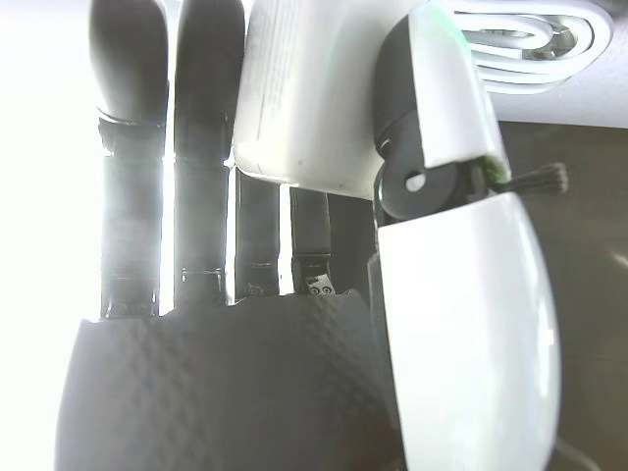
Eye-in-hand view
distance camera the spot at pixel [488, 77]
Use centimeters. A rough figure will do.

20

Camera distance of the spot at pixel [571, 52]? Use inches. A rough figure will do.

7

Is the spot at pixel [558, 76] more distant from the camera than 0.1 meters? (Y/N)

Y

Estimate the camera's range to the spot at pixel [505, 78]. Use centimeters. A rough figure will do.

20

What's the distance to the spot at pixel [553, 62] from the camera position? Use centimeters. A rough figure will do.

19

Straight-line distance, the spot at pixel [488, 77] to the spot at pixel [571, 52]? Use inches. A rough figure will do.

2

